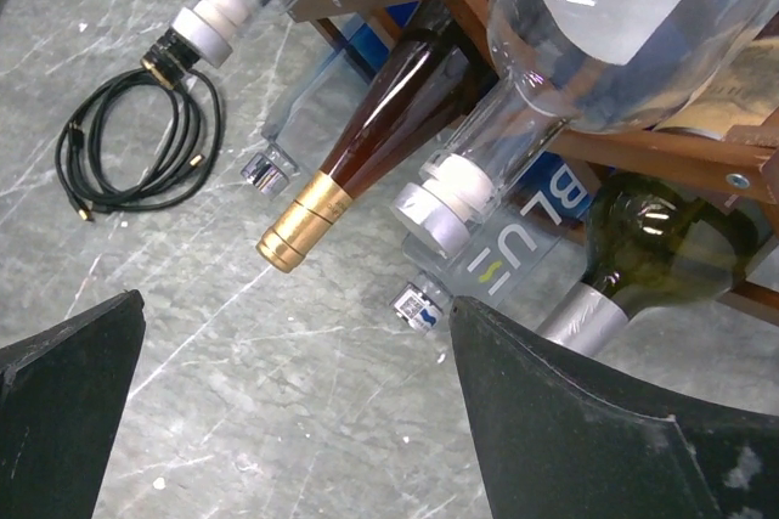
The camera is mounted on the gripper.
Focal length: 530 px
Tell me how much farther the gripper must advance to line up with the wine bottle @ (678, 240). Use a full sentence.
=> Along the tool axis, the wine bottle @ (678, 240) sits beyond the tool tip by 0.070 meters.
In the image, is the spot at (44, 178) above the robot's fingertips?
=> Yes.
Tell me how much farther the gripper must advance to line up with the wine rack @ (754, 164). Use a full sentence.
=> Along the tool axis, the wine rack @ (754, 164) sits beyond the tool tip by 0.051 meters.
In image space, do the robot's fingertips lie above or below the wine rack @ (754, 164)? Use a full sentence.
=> The robot's fingertips appear below the wine rack @ (754, 164) in the photo.
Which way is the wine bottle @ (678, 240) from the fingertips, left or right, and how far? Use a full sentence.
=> Measured sideways from the fingers, the position of the wine bottle @ (678, 240) is 0.169 meters to the right.
